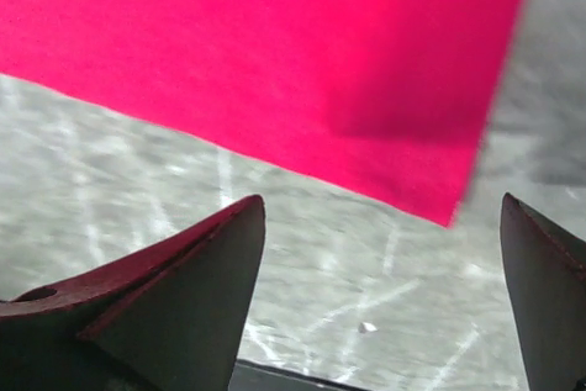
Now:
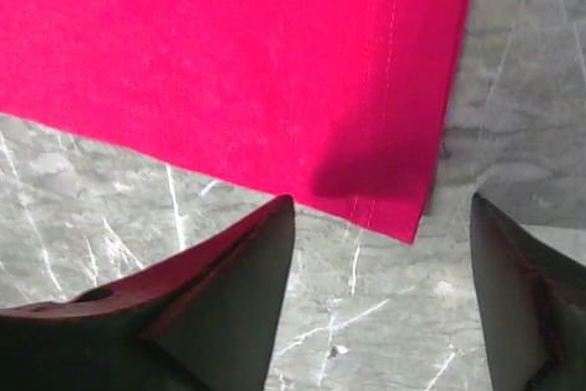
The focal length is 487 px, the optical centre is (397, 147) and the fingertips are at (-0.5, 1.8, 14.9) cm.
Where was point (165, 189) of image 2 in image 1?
[217, 171]
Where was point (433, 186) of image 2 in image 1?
[472, 177]
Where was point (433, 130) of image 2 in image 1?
[475, 123]
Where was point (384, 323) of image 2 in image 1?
[413, 303]
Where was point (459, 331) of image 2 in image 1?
[483, 311]
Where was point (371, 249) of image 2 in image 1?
[407, 232]
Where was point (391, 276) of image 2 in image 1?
[424, 258]
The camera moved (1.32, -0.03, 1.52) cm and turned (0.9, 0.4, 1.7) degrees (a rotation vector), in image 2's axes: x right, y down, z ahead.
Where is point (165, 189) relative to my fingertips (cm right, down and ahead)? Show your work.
Match in image 1: (217, 171)
Lens distortion: small
Without the rotation = (217, 171) rotated by (-0.9, -0.4, -1.7) degrees = (214, 184)
Parallax in x = 214 - 165 = 49 px
Pixels from centre = 214 - 397 = -183 px
Depth = (focal length × move right - pixels from centre × move ahead) / parallax = (487 × 1.32 - (-183) × 1.52) / 49 = (642.84 - (-278.16)) / 49 = 921 / 49 = 18.8 cm
Right of the camera = (x - centre x) × depth / focal length = (165 - 397) × 18.8 / 487 = -9.0 cm
Down from the camera = (y - centre y) × depth / focal length = (189 - 147) × 18.8 / 487 = 1.6 cm
Offset = (right, down, depth) - fingertips = (-9.0, 1.6, 18.8) - (-0.5, 1.8, 14.9) = (-8.5, -0.2, 3.9) cm
Between the fingers? no
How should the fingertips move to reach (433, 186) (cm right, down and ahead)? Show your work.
Match in image 1: (472, 177)
Lens distortion: small
Without the rotation = (472, 177) rotated by (-0.9, -0.4, -1.7) degrees = (470, 182)
Parallax in x = 470 - 433 = 37 px
Pixels from centre = 470 - 397 = 73 px
Depth = (focal length × move right - pixels from centre × move ahead) / parallax = (487 × 1.32 - 73 × 1.52) / 37 = (642.84 - 110.96) / 37 = 531.88 / 37 = 14.4 cm
Right of the camera = (x - centre x) × depth / focal length = (433 - 397) × 14.4 / 487 = 1.1 cm
Down from the camera = (y - centre y) × depth / focal length = (186 - 147) × 14.4 / 487 = 1.2 cm
Offset = (right, down, depth) - fingertips = (1.1, 1.2, 14.4) - (-0.5, 1.8, 14.9) = (1.6, -0.6, -0.5) cm
Between the fingers? yes
